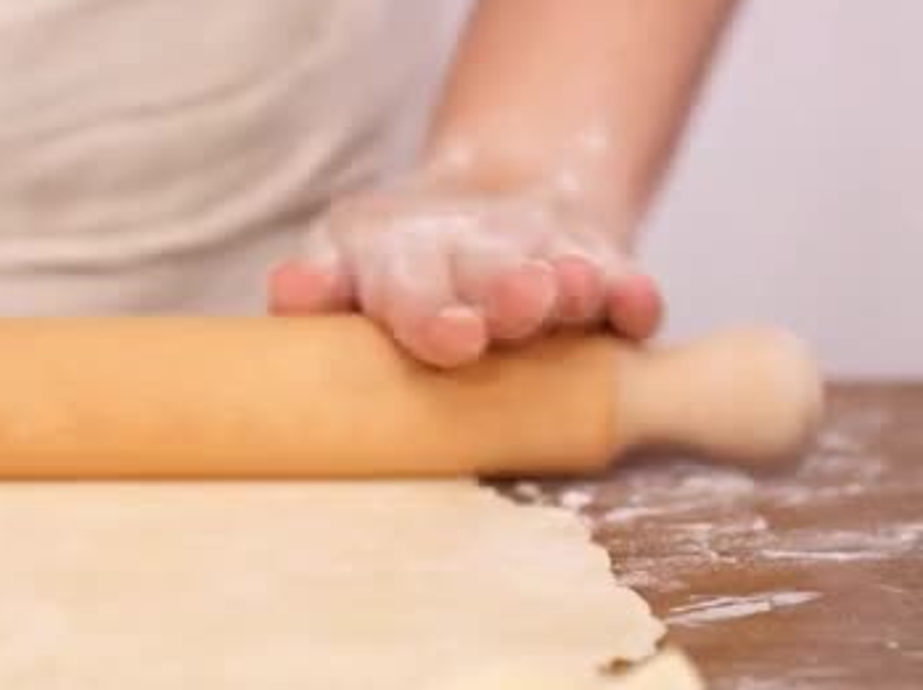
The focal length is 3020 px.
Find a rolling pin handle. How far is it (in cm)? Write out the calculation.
Pixel: (723, 397)
Opposite edges: (617, 403), (821, 392)
Span in pixels = sqrt((821 - 617)**2 + (403 - 392)**2) = 204 px
Actual span ~ 5.7 cm
Depth = focal length * actual span / span in pixels = 3020 * 5.7 / 204 = 84.4 cm
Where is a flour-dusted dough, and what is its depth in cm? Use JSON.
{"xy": [183, 601], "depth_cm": 74.5}
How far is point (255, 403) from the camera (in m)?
0.829
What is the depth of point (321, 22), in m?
1.013
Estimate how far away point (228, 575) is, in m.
0.763
